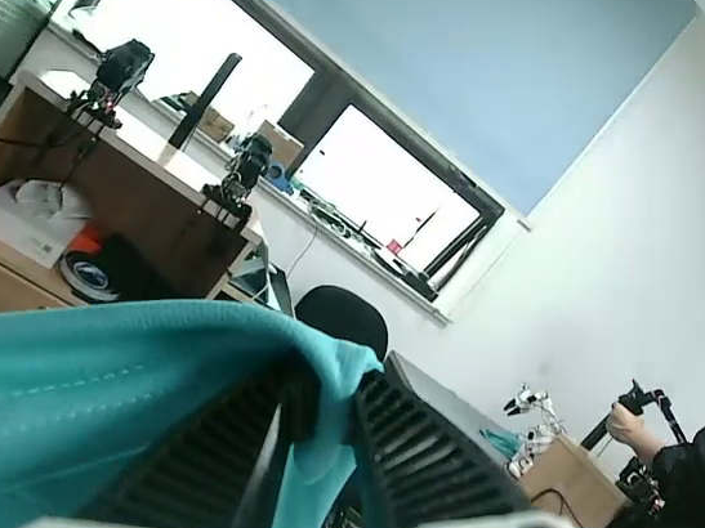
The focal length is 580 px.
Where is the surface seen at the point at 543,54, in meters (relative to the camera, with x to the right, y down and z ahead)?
(0.765, -0.839, 2.355)

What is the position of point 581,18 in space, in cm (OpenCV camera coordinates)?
(90.9, -97.2, 233.2)

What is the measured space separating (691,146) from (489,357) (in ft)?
4.236

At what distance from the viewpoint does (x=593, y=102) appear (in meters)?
2.436

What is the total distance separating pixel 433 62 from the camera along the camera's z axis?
2.314 metres

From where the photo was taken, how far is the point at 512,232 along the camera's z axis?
8.565 feet

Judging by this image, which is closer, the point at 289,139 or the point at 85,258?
the point at 85,258

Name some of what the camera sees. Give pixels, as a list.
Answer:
- teal shirt (76, 371)

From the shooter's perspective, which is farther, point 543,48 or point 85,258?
point 543,48

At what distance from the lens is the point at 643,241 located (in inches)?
105.04

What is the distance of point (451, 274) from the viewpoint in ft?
8.680

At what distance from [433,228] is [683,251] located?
1.182 metres

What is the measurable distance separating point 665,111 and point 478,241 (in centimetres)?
95.6

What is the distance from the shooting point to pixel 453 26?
7.472 ft

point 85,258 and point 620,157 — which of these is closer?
point 85,258

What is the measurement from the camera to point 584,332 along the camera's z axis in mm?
2761

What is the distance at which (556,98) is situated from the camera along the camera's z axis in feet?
7.914

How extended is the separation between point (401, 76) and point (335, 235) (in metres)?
0.688
